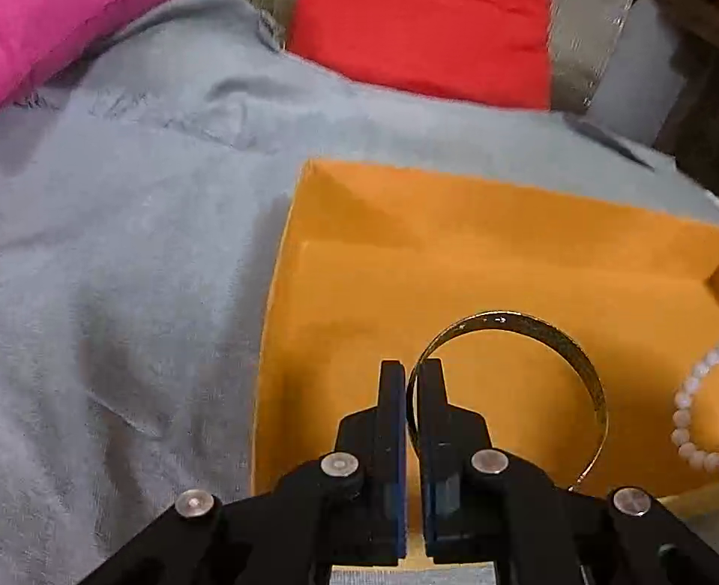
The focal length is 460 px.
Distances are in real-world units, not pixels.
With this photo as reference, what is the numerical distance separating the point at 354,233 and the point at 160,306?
12.6 cm

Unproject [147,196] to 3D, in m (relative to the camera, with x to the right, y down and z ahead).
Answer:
(-0.153, -0.065, 0.300)

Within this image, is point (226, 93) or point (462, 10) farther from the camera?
point (462, 10)

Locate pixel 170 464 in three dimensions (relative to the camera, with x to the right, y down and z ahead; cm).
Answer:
(-8.5, 7.7, 18.3)

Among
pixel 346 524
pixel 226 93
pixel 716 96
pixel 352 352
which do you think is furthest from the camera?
pixel 716 96

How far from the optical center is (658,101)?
0.804 meters

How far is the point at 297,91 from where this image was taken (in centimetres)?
42.5

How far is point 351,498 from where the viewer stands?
74 millimetres

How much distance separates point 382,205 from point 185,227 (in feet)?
0.428

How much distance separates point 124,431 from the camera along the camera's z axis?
0.188m

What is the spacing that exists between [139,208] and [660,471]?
0.363 m

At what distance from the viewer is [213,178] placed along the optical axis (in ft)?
1.073

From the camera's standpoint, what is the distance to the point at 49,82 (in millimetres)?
322

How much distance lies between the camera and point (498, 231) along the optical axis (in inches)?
11.20

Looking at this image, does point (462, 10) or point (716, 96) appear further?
point (716, 96)

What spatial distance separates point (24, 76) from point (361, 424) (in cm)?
31.6

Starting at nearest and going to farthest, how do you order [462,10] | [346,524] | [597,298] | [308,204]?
[346,524]
[308,204]
[597,298]
[462,10]

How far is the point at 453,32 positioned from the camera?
0.558m

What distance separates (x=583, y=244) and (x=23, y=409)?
0.356 m

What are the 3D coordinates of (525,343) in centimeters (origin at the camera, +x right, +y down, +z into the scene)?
(9.6, 3.1, 25.4)

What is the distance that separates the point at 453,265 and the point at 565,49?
0.704 meters

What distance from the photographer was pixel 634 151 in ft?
1.637
